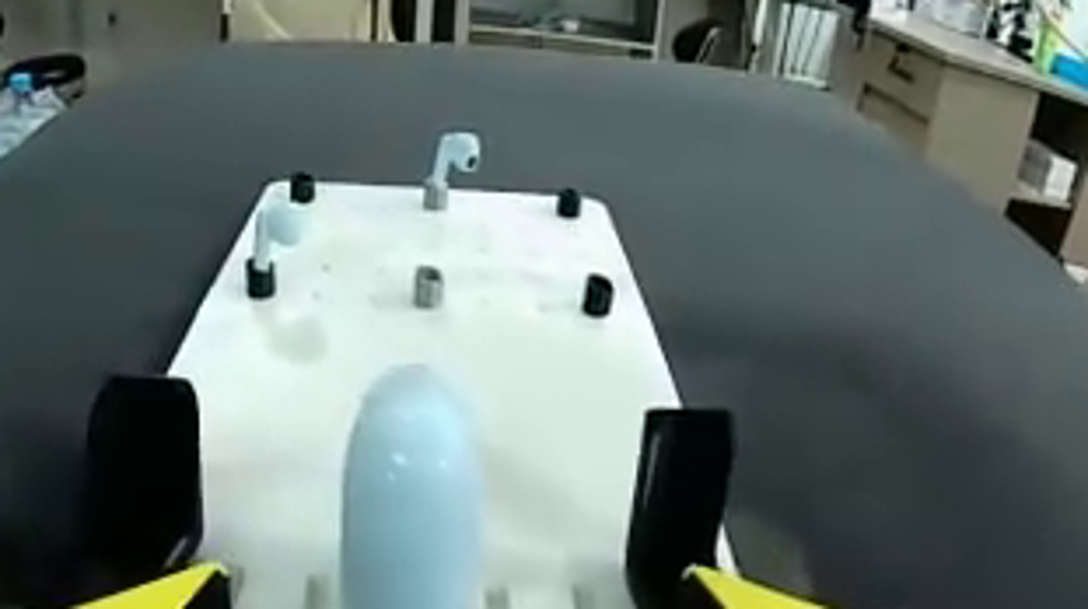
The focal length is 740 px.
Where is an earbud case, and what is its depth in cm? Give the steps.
Pixel: (407, 512)
Endpoints: (341, 518), (481, 518)
Size in the image = 481 - 341 = 140 px
True size: about 2.2 cm
Distance from the camera = focal length * true size / size in the image = 740 * 2.2 / 140 = 11.6 cm
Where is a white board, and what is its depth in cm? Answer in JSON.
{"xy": [519, 320], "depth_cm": 25.5}
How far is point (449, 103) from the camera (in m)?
0.494
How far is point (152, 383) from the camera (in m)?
0.151
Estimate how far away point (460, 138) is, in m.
0.309
